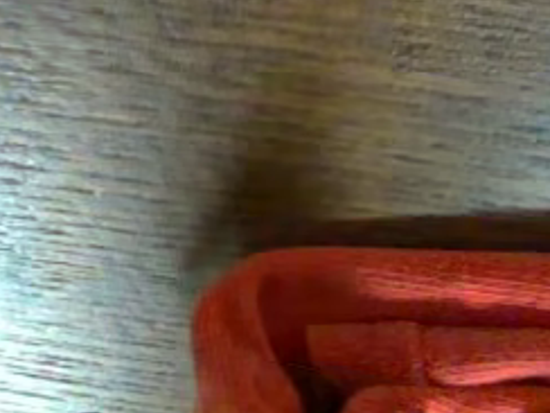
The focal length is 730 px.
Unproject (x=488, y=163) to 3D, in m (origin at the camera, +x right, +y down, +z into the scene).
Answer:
(0.025, -0.005, 0.088)

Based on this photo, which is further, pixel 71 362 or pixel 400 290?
pixel 71 362

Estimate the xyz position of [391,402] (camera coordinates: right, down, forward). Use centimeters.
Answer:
(1.4, 2.4, 9.1)

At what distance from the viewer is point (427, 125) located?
8.6cm

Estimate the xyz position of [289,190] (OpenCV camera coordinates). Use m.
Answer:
(0.002, -0.002, 0.091)

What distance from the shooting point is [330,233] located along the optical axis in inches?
3.72

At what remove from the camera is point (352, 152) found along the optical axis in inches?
3.46

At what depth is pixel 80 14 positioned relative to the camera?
0.081 meters

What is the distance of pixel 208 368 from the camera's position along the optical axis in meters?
0.091

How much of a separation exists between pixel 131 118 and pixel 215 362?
0.104 ft

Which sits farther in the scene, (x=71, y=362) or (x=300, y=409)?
(x=71, y=362)

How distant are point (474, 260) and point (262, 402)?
0.101ft

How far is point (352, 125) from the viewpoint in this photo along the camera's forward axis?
0.086 metres

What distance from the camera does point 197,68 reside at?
0.276 ft

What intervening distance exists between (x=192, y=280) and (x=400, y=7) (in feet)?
0.153

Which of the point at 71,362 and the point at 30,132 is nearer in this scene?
the point at 30,132

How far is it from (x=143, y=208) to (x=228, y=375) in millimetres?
24

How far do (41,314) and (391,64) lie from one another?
6.4 centimetres

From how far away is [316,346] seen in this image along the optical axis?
0.308ft

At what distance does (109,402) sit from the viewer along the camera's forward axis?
0.119 metres
